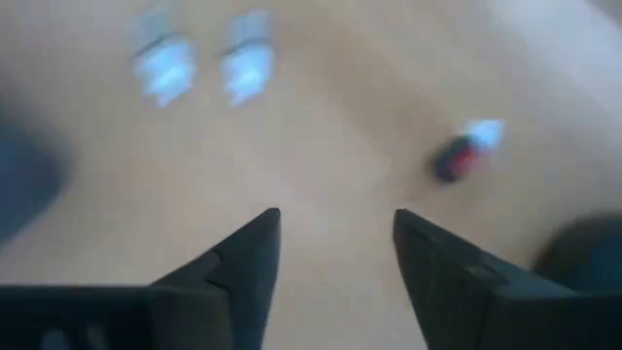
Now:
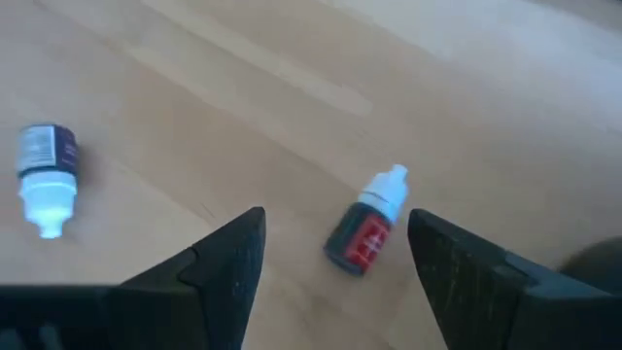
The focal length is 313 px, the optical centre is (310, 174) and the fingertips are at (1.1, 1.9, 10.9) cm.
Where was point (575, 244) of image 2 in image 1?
[588, 206]
